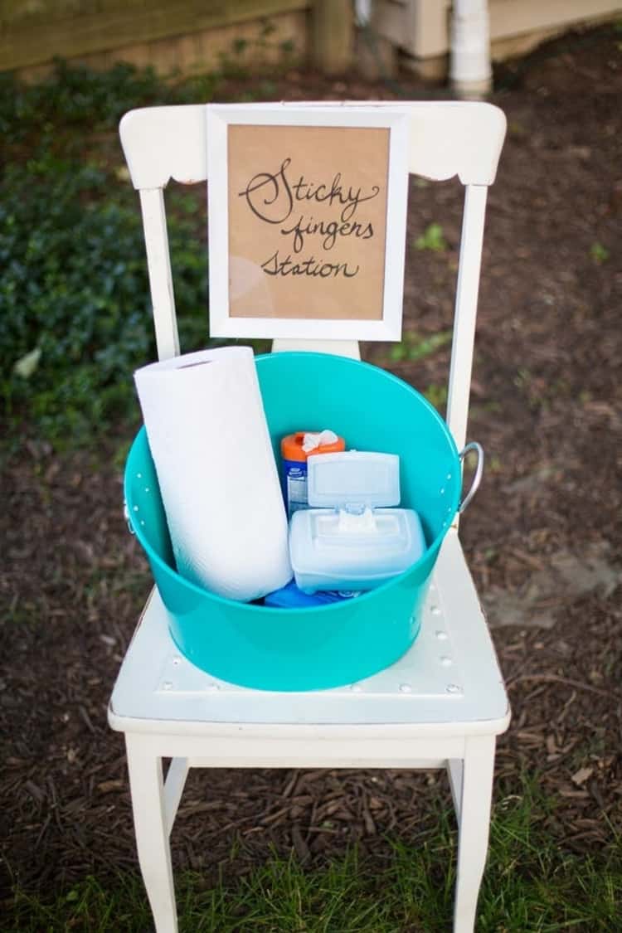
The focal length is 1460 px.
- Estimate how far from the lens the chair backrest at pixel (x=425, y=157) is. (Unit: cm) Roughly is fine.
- About 164 centimeters from the camera.
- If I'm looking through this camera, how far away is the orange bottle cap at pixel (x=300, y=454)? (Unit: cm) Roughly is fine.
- 164 centimeters, roughly.
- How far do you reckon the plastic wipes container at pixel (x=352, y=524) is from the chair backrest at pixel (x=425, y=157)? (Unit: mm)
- It's about 430 millimeters.
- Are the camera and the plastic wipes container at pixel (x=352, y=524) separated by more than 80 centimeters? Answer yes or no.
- yes
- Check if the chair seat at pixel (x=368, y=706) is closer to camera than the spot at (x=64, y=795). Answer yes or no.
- yes
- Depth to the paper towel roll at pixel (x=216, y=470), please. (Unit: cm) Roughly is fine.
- The camera is 150 centimeters from the paper towel roll at pixel (x=216, y=470).
